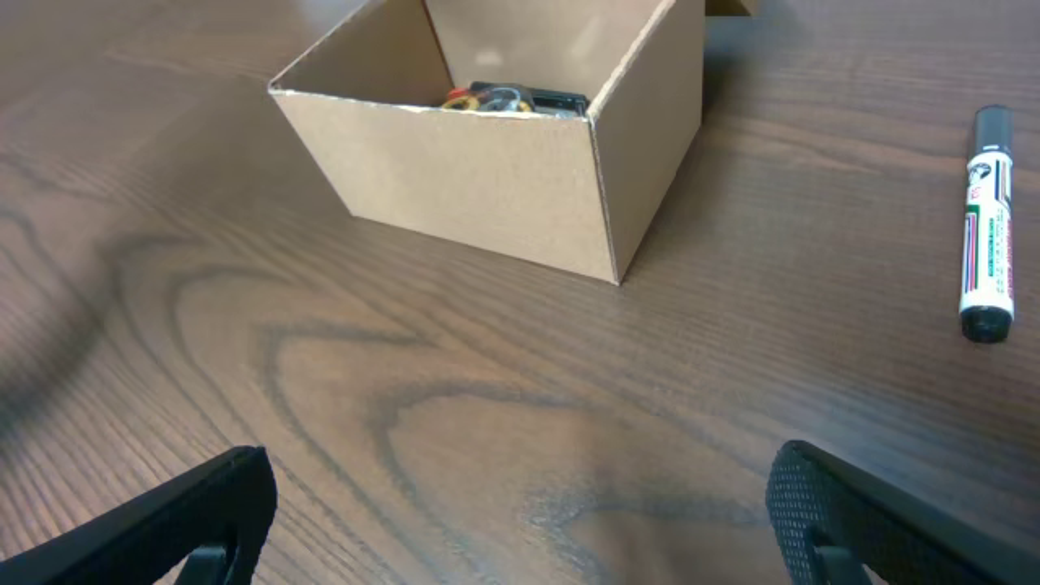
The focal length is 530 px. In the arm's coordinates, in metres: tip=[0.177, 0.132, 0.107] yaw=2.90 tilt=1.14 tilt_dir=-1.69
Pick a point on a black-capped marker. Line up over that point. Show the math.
Black-capped marker: at (987, 281)
Going straight down, the gripper lands: below the image
Error right in the image ≈ 0.164 m
Error up in the image ≈ 0.100 m
Image right, in the arm's axes = (cos(yaw), sin(yaw)) = (cos(2.90), sin(2.90)) = (-0.971, 0.239)
Image up, in the arm's axes = (-sin(yaw), cos(yaw)) = (-0.239, -0.971)
Move = error right × image right + error up × image up = 0.164 × (-0.971, 0.239) + 0.100 × (-0.239, -0.971) = (-0.183, -0.058) m
Target = tip + move = (0.177, 0.132) + (-0.183, -0.058) = (-0.006, 0.074) m
Distance to move = √((-0.183)² + (-0.058)²) = 0.192 m
Lined up before moving (within 0.02 m)? 0.192 ≥ 0.02, so no
